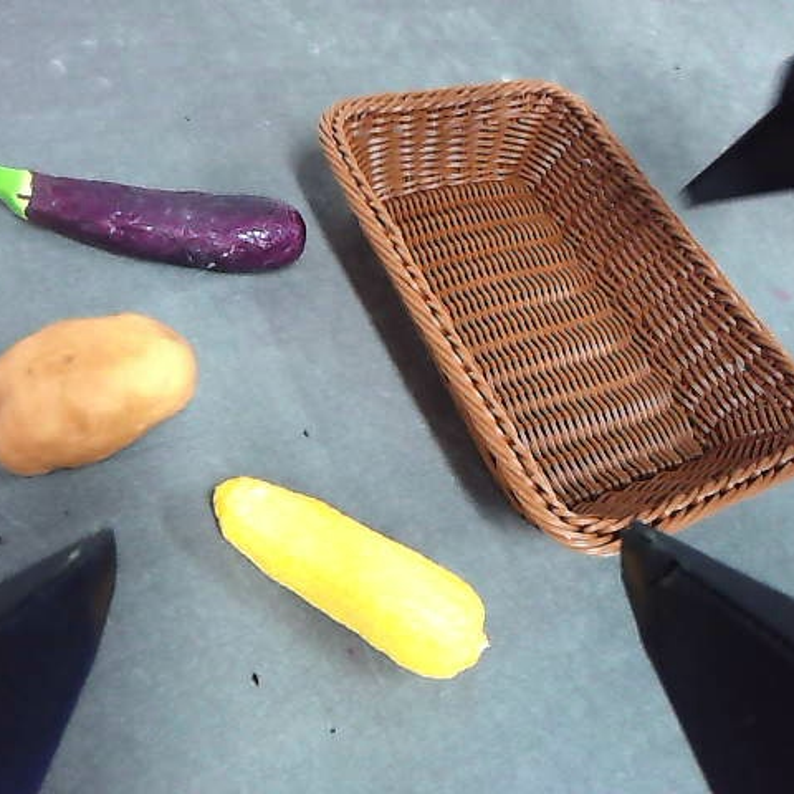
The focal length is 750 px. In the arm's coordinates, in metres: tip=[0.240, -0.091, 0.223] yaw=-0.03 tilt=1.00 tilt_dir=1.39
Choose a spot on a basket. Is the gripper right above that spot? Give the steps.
Basket: pixel (617, 381)
Going straight down, the gripper lands at: (256, 770)
Offset right in the picture ≈ 0.195 m
Offset up in the picture ≈ 0.214 m
Picture right, in the arm's axes = (cos(yaw), sin(yaw)) = (cos(-0.03), sin(-0.03)) = (1.000, -0.030)
Picture up, in the arm's axes = (-sin(yaw), cos(yaw)) = (0.030, 1.000)
Move = offset right × picture right + offset up × picture up = 0.195 × (1.000, -0.030) + 0.214 × (0.030, 1.000) = (0.201, 0.208) m
Goal = tip + move = (0.240, -0.091) + (0.201, 0.208) = (0.441, 0.117) m
Distance to move = √(0.201² + 0.208²) = 0.289 m
Lined up (within 0.02 m)? 0.289 ≥ 0.02, so no
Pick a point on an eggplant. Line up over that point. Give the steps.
Eggplant: pixel (177, 227)
Going straight down, the gripper lands at: (256, 770)
Offset right in the picture ≈ -0.068 m
Offset up in the picture ≈ 0.256 m
Picture right, in the arm's axes = (cos(yaw), sin(yaw)) = (cos(-0.03), sin(-0.03)) = (1.000, -0.030)
Picture up, in the arm's axes = (-sin(yaw), cos(yaw)) = (0.030, 1.000)
Move = offset right × picture right + offset up × picture up = -0.068 × (1.000, -0.030) + 0.256 × (0.030, 1.000) = (-0.060, 0.258) m
Goal = tip + move = (0.240, -0.091) + (-0.060, 0.258) = (0.180, 0.167) m
Distance to move = √((-0.060)² + 0.258²) = 0.265 m
Lined up already (within 0.02 m)? 0.265 ≥ 0.02, so no
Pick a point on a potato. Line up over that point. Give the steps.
Potato: pixel (85, 384)
Going straight down, the gripper lands at: (256, 770)
Offset right in the picture ≈ -0.088 m
Offset up in the picture ≈ 0.133 m
Picture right, in the arm's axes = (cos(yaw), sin(yaw)) = (cos(-0.03), sin(-0.03)) = (1.000, -0.030)
Picture up, in the arm's axes = (-sin(yaw), cos(yaw)) = (0.030, 1.000)
Move = offset right × picture right + offset up × picture up = -0.088 × (1.000, -0.030) + 0.133 × (0.030, 1.000) = (-0.084, 0.136) m
Goal = tip + move = (0.240, -0.091) + (-0.084, 0.136) = (0.156, 0.045) m
Distance to move = √((-0.084)² + 0.136²) = 0.160 m
Lined up already (within 0.02 m)? 0.160 ≥ 0.02, so no
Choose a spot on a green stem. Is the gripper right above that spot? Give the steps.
Green stem: pixel (7, 182)
Going straight down, the gripper lands at: (256, 770)
Offset right in the picture ≈ -0.156 m
Offset up in the picture ≈ 0.268 m
Picture right, in the arm's axes = (cos(yaw), sin(yaw)) = (cos(-0.03), sin(-0.03)) = (1.000, -0.030)
Picture up, in the arm's axes = (-sin(yaw), cos(yaw)) = (0.030, 1.000)
Move = offset right × picture right + offset up × picture up = -0.156 × (1.000, -0.030) + 0.268 × (0.030, 1.000) = (-0.148, 0.273) m
Goal = tip + move = (0.240, -0.091) + (-0.148, 0.273) = (0.092, 0.182) m
Distance to move = √((-0.148)² + 0.273²) = 0.311 m
Lined up (within 0.02 m)? 0.311 ≥ 0.02, so no
